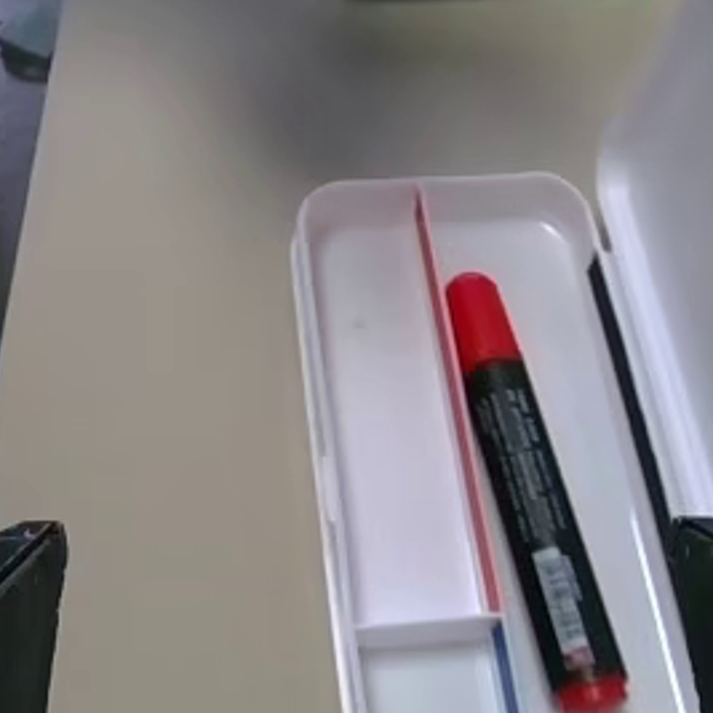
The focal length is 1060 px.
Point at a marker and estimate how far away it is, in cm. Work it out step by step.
Pixel: (567, 618)
Edges: (498, 505), (562, 485)
Apparent span = √((562 - 498)² + (505 - 485)²) = 67 px
Physical span ≈ 1.7 cm
Distance = focal length · physical span / apparent span = 1060 · 1.7 / 67 = 26.9 cm
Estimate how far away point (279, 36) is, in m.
0.349
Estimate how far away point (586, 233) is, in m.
0.305
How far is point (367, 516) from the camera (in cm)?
27.0
